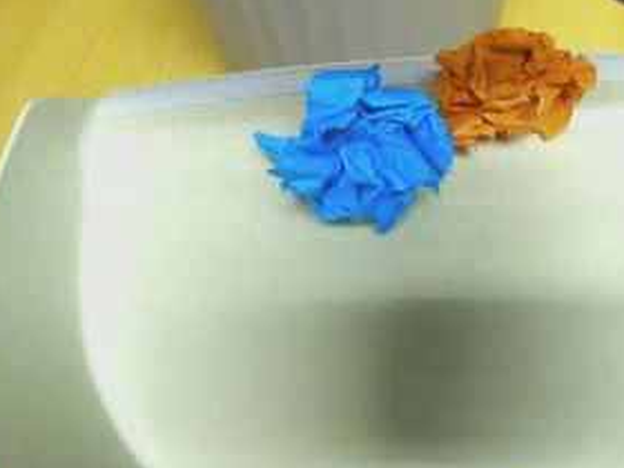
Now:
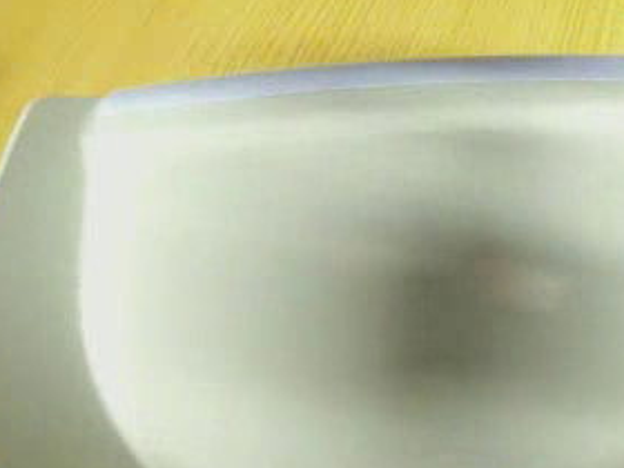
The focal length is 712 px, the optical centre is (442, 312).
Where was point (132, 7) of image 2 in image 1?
out of view
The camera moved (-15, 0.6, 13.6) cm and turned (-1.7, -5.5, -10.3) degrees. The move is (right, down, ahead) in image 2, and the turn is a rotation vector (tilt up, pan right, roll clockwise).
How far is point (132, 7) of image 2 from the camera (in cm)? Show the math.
Same point in image 1: out of view, so can't triangulate
Estimated depth ≈ 34.7 cm
